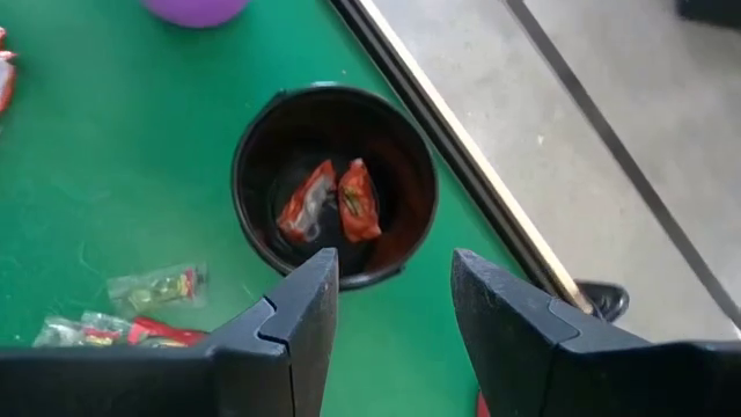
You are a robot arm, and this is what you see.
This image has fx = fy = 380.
**Question:** A horizontal line sweeps down the photo from the top edge. Which of the red pack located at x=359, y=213 or the black cup does it touch first?
(A) the black cup
(B) the red pack
**Answer:** (A)

**Question:** Which of the red pack or the black cup has the larger y coordinate if y increases downward in the image?
(A) the black cup
(B) the red pack
**Answer:** (B)

